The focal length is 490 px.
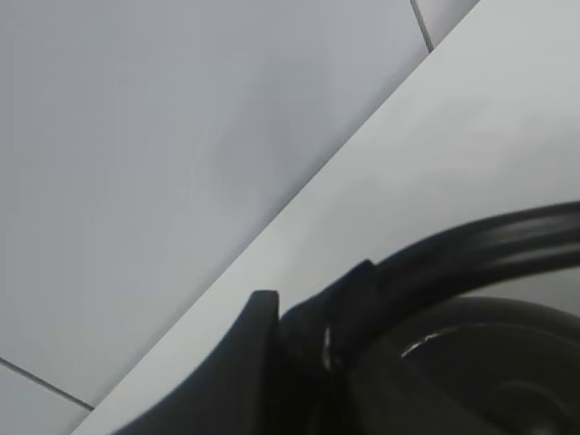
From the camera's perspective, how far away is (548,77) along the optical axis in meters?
0.346

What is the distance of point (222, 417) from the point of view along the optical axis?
6.8 centimetres

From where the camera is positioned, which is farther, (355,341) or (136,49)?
(136,49)

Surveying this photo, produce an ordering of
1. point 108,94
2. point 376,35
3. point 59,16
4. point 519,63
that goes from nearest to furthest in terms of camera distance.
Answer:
point 59,16 < point 108,94 < point 519,63 < point 376,35

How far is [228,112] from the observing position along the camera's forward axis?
355mm

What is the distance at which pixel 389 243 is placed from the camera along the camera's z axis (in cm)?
32.6

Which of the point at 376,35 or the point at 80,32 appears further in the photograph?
the point at 376,35

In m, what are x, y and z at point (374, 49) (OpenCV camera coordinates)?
(0.074, -0.147, 0.422)

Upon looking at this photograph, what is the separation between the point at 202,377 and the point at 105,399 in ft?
1.094

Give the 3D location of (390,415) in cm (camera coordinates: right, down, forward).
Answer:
(1.4, 2.7, 6.8)

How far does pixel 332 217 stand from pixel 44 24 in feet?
0.731

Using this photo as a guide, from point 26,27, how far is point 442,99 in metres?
0.295

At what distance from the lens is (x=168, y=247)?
0.362 m

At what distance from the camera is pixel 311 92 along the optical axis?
395mm

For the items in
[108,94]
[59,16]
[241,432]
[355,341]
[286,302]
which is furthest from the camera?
[286,302]

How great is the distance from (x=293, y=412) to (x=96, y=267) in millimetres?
274

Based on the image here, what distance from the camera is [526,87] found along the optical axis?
0.352 metres

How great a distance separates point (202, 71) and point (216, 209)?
0.104 meters

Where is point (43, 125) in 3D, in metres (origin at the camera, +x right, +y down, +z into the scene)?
(-0.142, -0.053, 0.285)

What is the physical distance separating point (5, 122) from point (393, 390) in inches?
10.77

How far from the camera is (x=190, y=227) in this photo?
368mm

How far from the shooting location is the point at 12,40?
0.262m

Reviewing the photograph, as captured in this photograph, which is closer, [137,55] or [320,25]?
[137,55]
